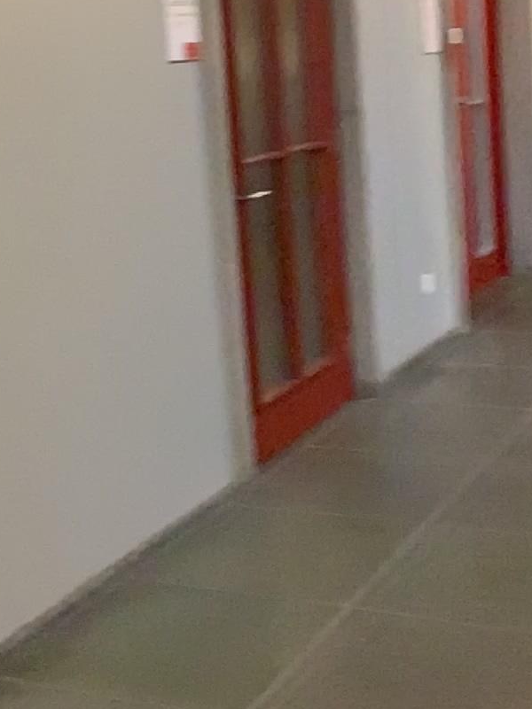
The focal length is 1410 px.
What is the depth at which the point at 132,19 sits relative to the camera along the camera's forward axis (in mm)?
4298

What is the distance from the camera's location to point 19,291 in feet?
12.4

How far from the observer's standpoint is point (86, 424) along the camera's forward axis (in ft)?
13.5

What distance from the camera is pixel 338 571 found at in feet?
13.6

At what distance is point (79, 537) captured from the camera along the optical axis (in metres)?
4.09
